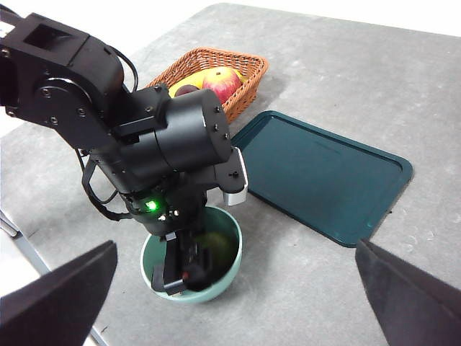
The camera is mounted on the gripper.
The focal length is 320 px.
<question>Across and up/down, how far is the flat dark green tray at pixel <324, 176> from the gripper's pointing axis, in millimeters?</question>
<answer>127 mm right, then 104 mm down</answer>
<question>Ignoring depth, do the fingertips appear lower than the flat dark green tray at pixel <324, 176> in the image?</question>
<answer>yes</answer>
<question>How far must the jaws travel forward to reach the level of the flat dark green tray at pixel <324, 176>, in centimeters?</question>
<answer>33.0 cm</answer>
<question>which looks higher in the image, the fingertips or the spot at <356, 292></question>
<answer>the fingertips</answer>
